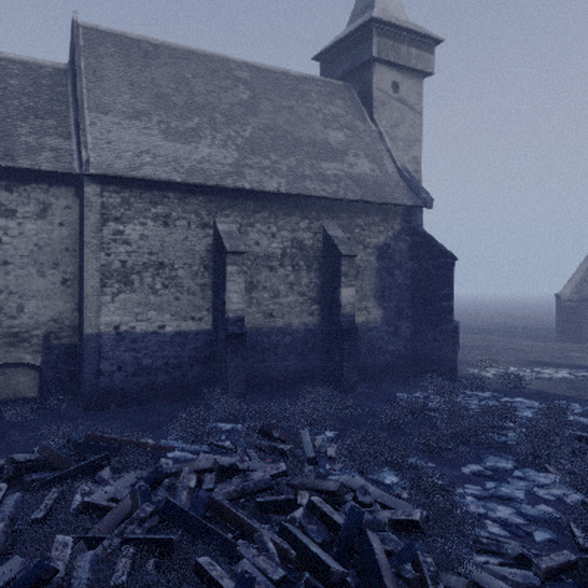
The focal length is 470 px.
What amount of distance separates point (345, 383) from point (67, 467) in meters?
10.4

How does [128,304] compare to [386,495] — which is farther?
[128,304]

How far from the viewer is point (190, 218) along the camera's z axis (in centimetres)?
1476

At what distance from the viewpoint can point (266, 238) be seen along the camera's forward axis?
16.3 metres

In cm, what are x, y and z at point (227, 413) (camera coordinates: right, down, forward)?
(-186, 326, 1281)

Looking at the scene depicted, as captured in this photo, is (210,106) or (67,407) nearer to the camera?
(67,407)

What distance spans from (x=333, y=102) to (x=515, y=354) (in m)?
17.0

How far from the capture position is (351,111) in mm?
21617

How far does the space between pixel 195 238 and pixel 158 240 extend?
48.5 inches

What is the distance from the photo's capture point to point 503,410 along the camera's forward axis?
13.6 meters

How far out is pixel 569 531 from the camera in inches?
298

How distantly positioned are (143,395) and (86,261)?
4.42 meters

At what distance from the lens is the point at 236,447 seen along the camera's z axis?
33.8 feet

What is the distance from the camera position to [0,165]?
1228 cm

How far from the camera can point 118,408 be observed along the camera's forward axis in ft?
44.5

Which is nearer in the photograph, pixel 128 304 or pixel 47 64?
pixel 128 304

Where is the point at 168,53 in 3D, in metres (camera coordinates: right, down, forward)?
(-4.89, -9.32, 17.65)

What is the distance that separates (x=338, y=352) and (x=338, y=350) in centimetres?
10

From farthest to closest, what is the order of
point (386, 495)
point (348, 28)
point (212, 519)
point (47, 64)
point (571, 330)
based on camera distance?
1. point (571, 330)
2. point (348, 28)
3. point (47, 64)
4. point (386, 495)
5. point (212, 519)

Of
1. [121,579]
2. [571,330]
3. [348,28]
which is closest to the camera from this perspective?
[121,579]

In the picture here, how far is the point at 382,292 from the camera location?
19110 millimetres

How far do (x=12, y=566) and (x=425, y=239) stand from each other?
17605 mm

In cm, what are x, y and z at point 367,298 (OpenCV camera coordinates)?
(271, 15, 1872)
